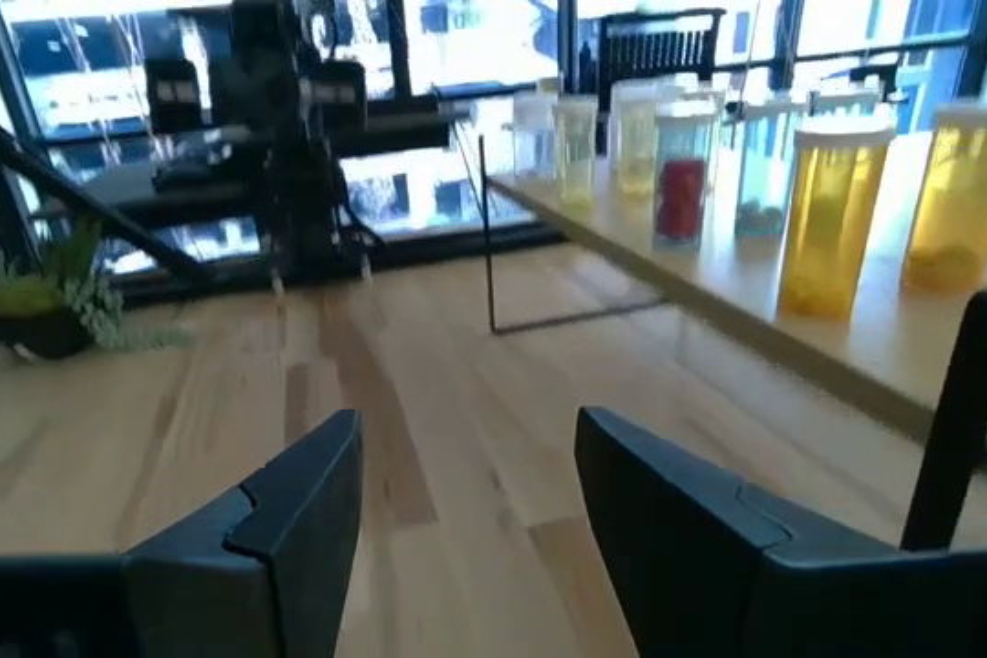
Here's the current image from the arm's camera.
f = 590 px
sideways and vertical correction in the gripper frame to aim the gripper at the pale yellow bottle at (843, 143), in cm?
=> right: 11.3; up: 4.6
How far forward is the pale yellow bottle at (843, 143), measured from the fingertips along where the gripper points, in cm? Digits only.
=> 8.6
